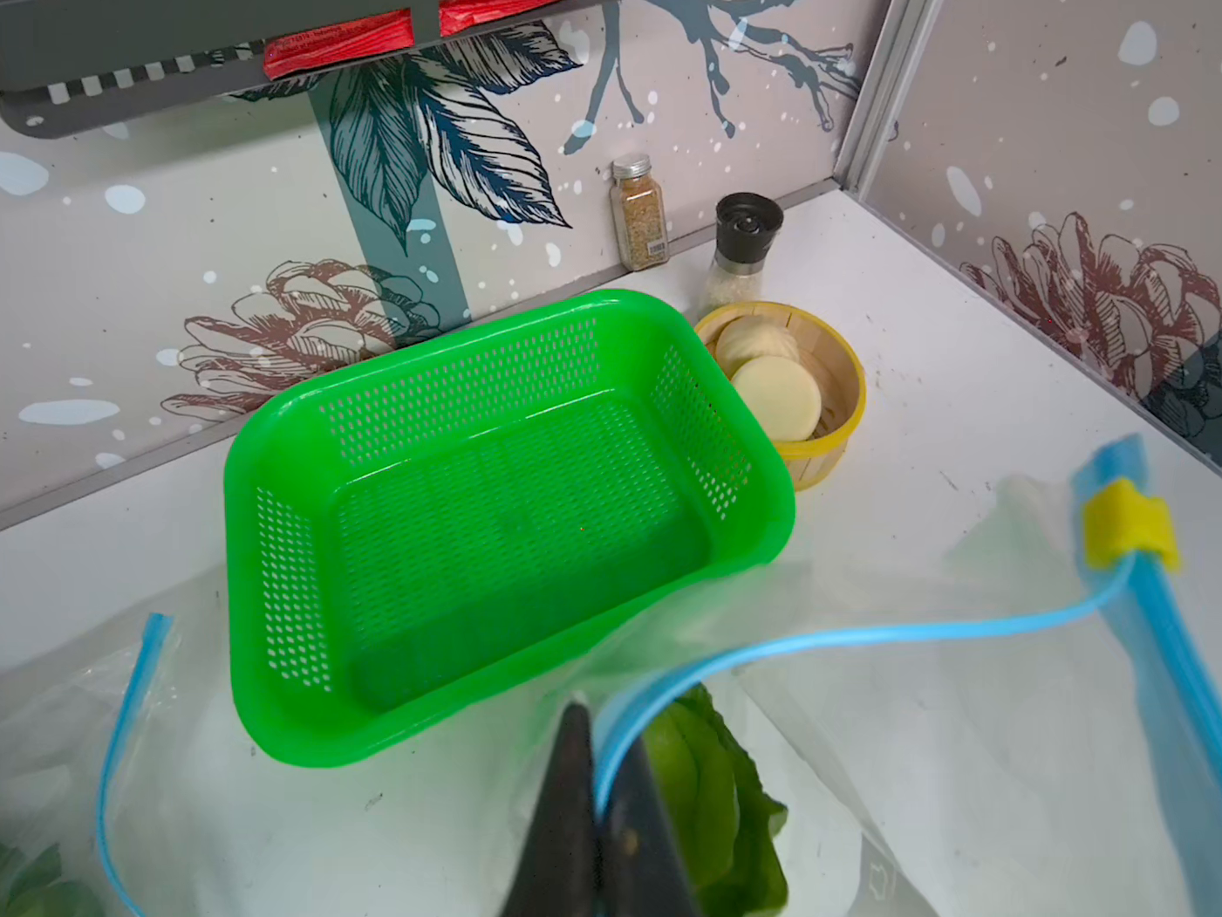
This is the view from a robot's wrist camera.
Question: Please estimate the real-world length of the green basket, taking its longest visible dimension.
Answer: ~37.6 cm

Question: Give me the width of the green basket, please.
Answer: ~26.3 cm

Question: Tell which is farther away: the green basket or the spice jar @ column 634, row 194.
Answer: The spice jar

